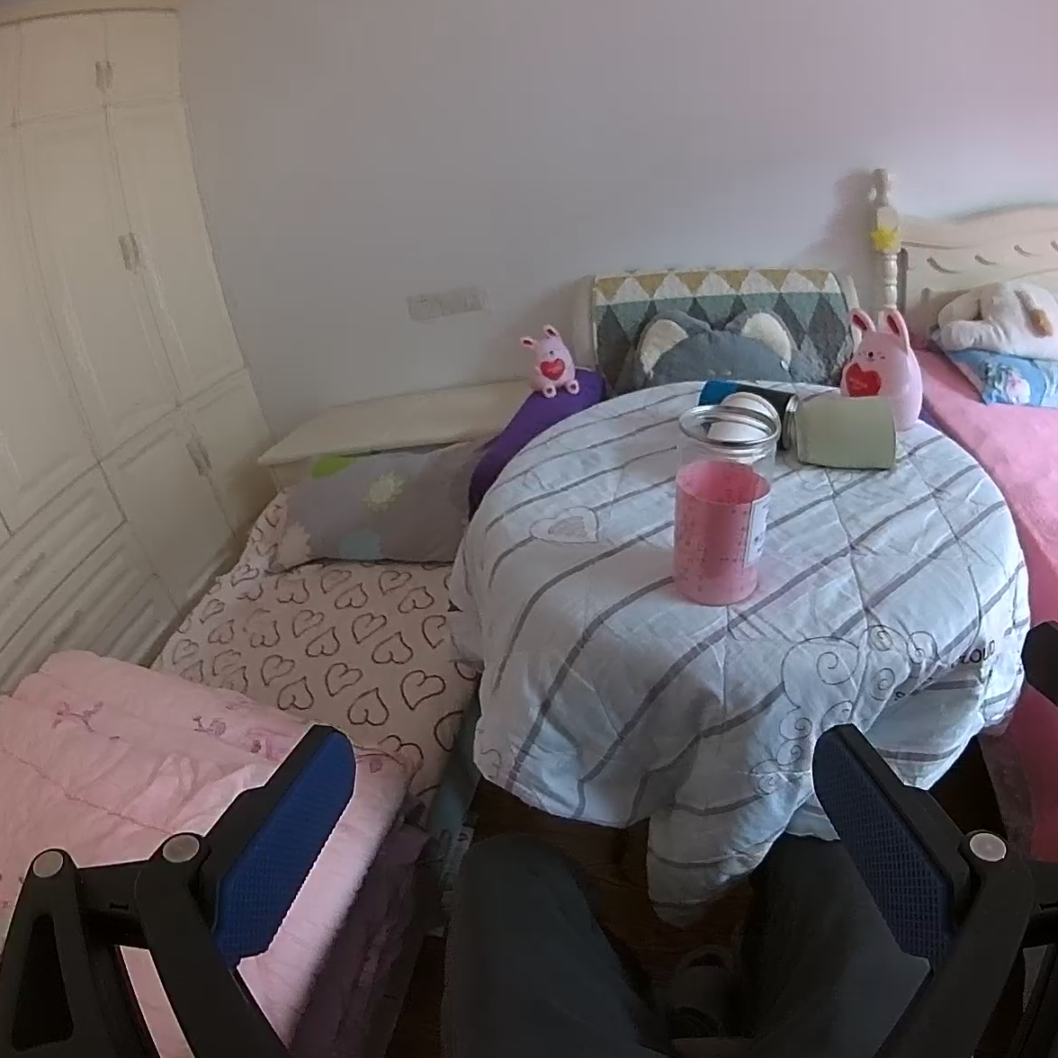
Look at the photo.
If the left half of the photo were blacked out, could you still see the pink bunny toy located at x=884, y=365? Yes.
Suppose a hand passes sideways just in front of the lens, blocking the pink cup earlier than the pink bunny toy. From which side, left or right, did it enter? Left.
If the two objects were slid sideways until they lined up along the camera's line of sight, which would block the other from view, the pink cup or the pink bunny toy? The pink cup.
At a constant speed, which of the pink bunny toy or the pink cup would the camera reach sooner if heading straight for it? The pink cup.
